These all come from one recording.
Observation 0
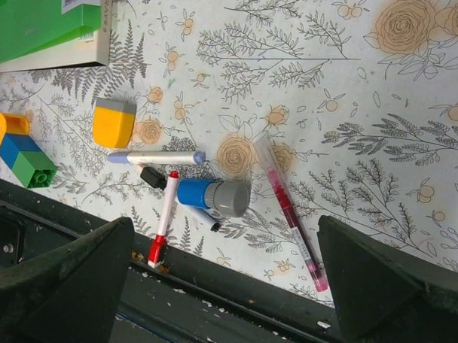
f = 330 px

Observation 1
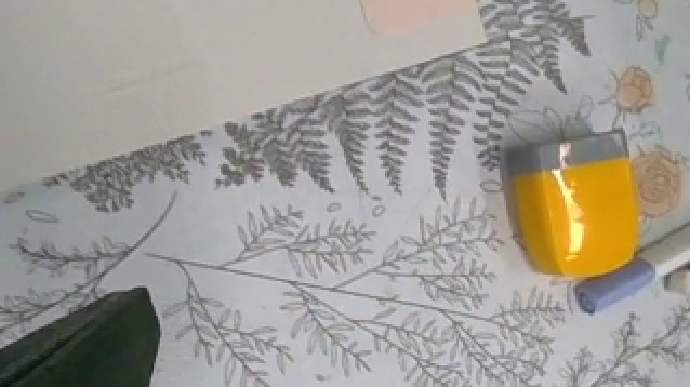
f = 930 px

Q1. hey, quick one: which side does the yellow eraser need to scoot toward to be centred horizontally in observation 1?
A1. left

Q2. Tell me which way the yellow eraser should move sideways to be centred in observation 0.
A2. right

